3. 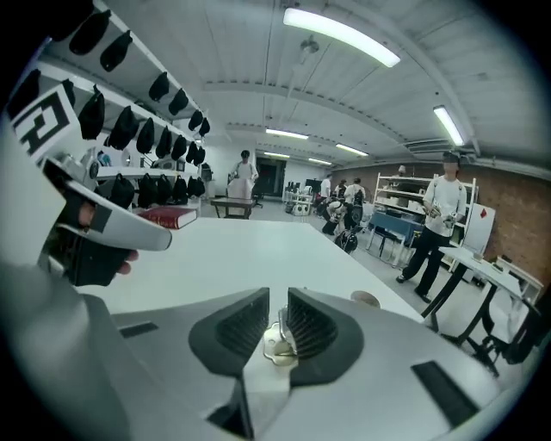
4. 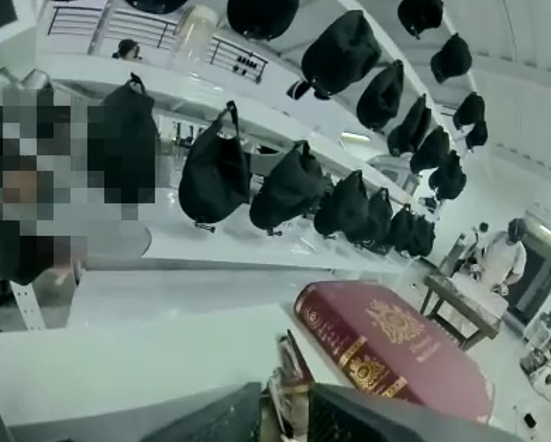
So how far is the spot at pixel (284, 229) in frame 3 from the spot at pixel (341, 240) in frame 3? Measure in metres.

1.6 m

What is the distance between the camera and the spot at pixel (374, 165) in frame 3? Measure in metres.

4.1 m

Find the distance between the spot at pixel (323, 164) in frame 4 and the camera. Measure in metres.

0.7 m

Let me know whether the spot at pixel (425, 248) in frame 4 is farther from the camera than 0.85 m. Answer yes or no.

Yes

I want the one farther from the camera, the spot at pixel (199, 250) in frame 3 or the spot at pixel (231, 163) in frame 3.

The spot at pixel (231, 163) in frame 3

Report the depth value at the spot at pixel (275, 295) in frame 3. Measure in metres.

0.2 m

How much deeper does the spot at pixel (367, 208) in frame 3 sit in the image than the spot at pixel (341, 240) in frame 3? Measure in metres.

1.7 m

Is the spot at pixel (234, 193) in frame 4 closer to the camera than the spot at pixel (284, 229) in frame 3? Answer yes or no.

Yes

